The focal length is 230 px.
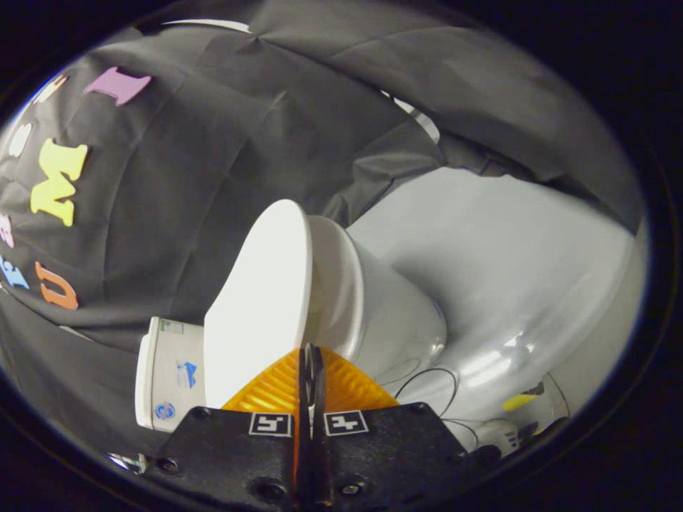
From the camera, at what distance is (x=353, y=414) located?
6.9cm

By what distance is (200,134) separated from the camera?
58.2cm

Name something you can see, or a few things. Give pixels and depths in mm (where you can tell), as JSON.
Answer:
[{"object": "white toilet lid", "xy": [261, 306]}, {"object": "white bowl", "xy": [378, 313]}, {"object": "tank", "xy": [168, 373], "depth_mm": 341}, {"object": "thin black cable", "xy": [456, 384]}]

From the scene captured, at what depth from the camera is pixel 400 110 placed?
2.251 feet

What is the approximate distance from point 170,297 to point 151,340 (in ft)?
2.176

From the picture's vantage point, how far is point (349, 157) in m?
0.840

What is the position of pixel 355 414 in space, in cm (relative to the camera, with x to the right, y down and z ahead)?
(0.8, 7.1, 6.8)

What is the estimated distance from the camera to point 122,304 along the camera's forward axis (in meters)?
0.757

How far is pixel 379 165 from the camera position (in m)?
0.831

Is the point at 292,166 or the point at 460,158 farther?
the point at 292,166

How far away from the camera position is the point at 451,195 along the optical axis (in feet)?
2.096

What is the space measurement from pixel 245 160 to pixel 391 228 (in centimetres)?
60.8

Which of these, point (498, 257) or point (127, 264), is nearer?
point (498, 257)

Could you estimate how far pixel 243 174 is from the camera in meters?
0.766

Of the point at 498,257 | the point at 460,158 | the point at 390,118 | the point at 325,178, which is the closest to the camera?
the point at 498,257

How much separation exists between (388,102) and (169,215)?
3.227ft

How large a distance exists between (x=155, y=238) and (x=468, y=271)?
1105mm

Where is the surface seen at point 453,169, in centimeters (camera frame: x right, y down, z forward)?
(39.7, -33.7, 66.8)
